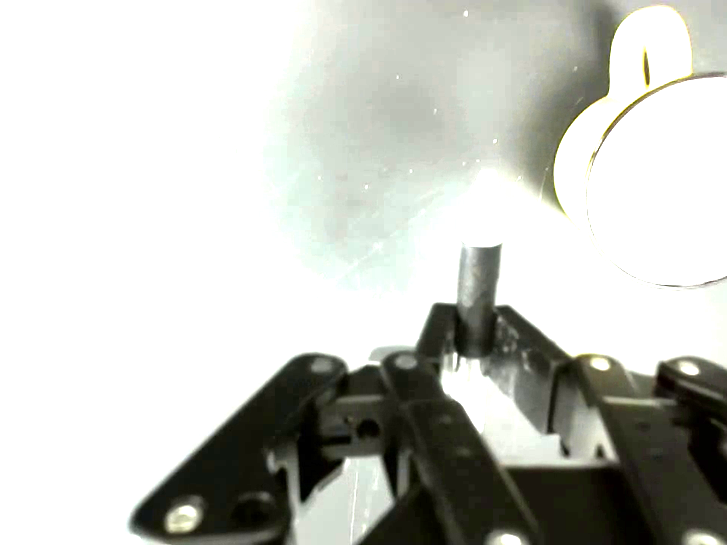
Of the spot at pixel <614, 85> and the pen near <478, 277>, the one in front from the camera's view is the pen near <478, 277>.
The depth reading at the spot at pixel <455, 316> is 16.7 cm.
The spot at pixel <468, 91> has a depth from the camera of 32.4 cm.
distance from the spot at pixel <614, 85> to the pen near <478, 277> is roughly 19.8 cm
